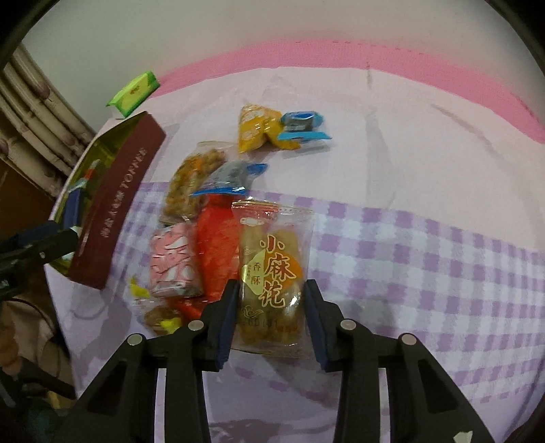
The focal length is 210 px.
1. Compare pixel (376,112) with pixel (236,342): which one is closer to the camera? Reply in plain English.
pixel (236,342)
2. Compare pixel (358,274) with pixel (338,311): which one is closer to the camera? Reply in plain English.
pixel (338,311)
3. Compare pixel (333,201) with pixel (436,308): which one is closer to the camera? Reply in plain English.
pixel (436,308)
